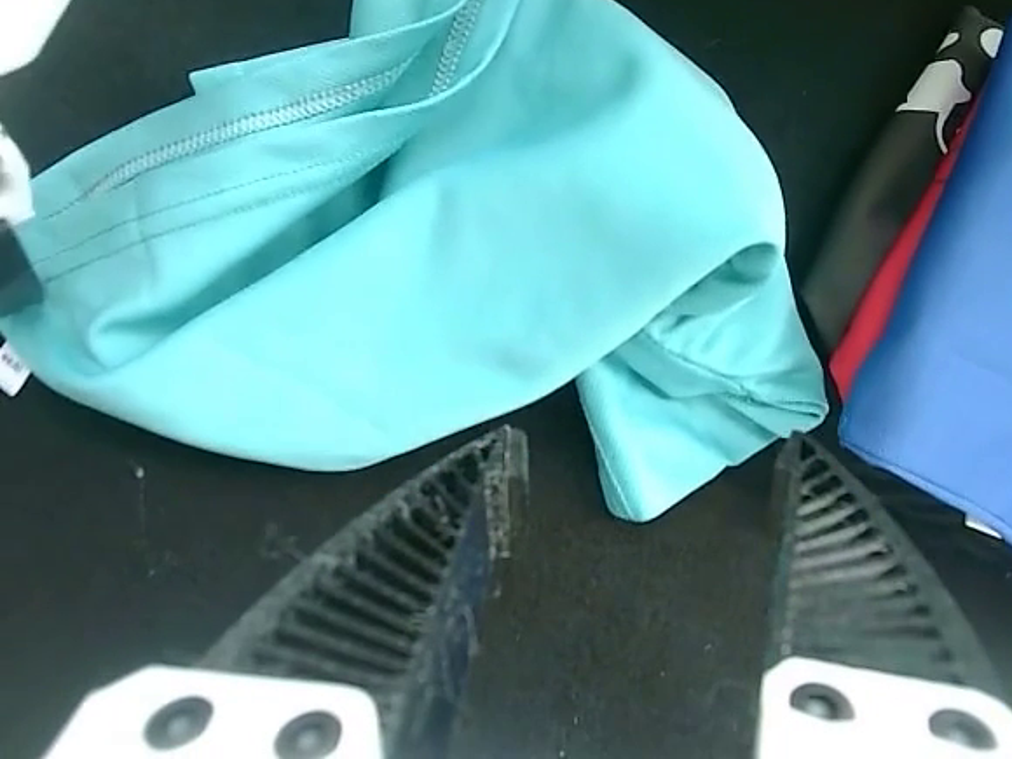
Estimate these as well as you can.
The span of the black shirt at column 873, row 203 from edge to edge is 2.3 centimeters.
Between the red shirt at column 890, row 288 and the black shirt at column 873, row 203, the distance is 3.6 centimeters.
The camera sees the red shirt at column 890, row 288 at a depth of 26.6 centimeters.
